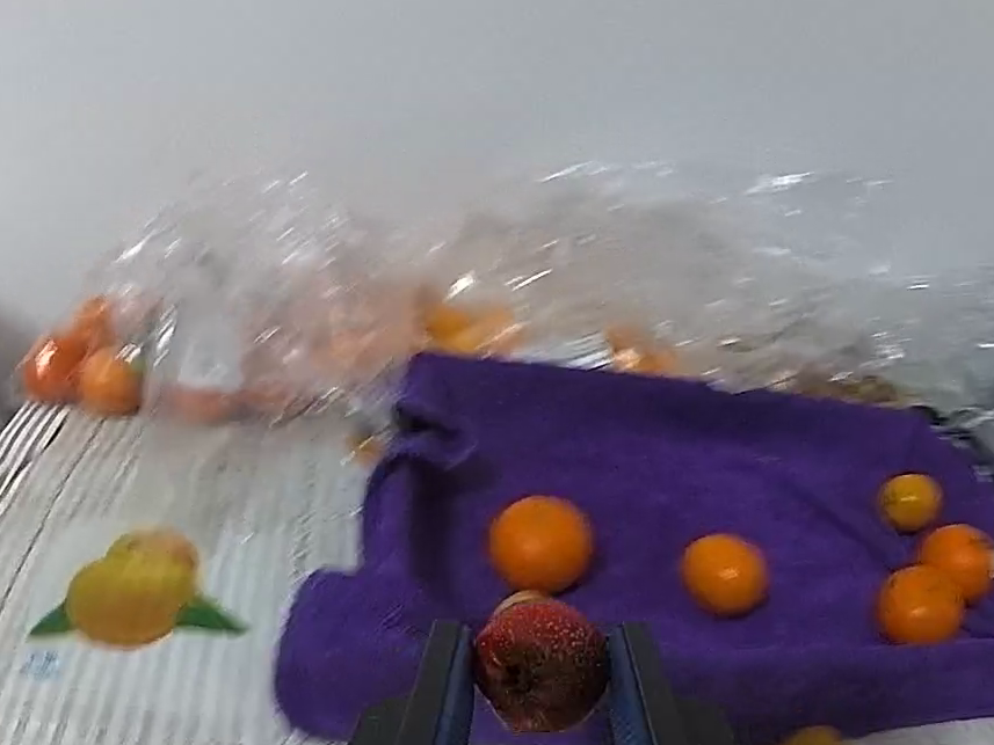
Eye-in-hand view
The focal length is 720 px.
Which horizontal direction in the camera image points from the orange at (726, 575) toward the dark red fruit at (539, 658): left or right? left
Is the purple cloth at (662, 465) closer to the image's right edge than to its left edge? yes
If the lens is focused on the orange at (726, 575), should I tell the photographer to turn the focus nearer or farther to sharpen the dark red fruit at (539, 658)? nearer
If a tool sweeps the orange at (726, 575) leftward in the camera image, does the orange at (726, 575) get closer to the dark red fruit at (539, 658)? yes
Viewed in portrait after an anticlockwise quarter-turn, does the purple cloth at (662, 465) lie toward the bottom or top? top
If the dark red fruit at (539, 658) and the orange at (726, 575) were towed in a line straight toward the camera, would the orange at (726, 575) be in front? no
